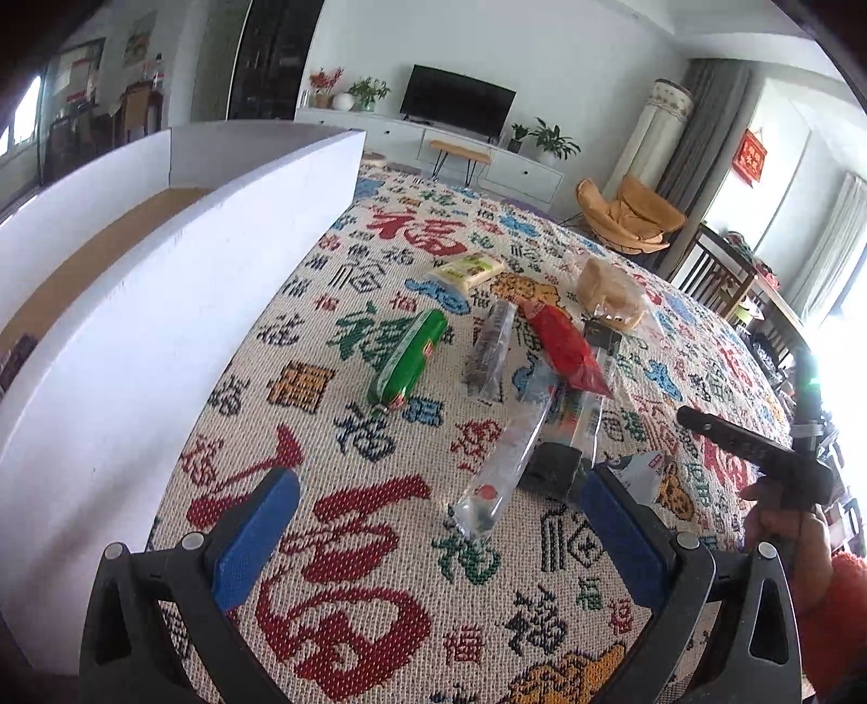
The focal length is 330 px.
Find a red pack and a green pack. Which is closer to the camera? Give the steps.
Red pack: pixel (564, 347), depth ≈ 24.2 cm
Green pack: pixel (407, 355), depth ≈ 19.8 cm
Comparison: 19.8 < 24.2
Closer: green pack
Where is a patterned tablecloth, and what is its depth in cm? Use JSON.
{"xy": [380, 542], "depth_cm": 13.8}
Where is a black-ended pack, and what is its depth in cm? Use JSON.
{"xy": [564, 461], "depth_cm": 18.3}
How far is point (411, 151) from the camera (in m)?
2.25
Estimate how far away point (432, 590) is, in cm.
12.9
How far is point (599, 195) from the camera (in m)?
1.78
